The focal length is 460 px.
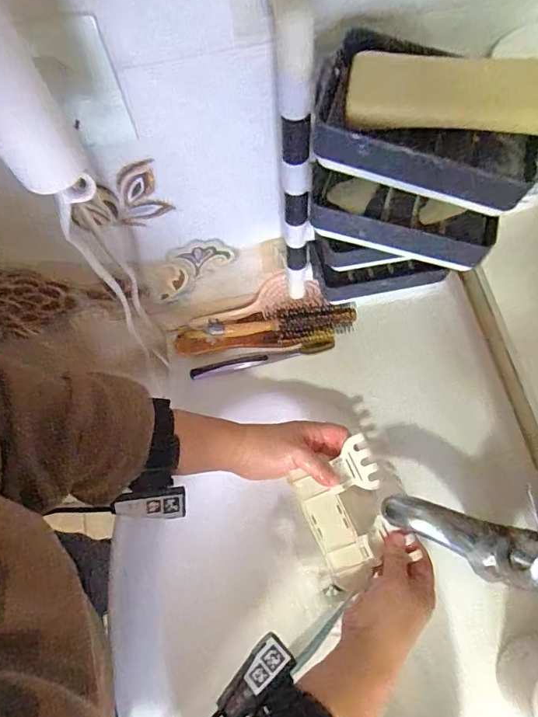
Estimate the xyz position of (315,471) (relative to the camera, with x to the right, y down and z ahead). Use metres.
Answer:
(0.045, 0.110, 0.439)

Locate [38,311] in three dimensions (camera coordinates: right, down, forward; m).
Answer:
(-0.241, -0.049, 0.485)

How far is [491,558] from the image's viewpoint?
0.383 m

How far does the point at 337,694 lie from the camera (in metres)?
0.337

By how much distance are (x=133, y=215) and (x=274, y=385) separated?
25.4cm

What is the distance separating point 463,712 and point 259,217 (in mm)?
519

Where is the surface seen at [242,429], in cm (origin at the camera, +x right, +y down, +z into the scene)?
(-2.5, 7.1, 45.1)

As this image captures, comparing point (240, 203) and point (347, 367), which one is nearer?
point (240, 203)

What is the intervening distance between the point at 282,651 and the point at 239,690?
42 mm

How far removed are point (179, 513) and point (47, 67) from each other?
344 mm

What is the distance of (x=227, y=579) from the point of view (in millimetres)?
560

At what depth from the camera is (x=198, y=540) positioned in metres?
0.569

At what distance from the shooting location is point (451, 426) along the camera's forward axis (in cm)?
50.6

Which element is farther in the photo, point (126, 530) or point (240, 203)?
point (126, 530)

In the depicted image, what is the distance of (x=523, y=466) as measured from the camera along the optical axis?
46.3 centimetres

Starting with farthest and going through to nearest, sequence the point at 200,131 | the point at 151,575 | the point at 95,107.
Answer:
the point at 151,575 > the point at 200,131 > the point at 95,107

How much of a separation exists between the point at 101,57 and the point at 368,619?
0.441m

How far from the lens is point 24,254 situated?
41.2 centimetres

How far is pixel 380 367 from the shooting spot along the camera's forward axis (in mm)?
545

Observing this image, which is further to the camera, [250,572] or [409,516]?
[250,572]

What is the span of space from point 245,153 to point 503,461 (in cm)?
39.1

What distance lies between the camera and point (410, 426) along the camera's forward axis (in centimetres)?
51.8

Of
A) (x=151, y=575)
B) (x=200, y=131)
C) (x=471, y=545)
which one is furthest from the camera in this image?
(x=151, y=575)
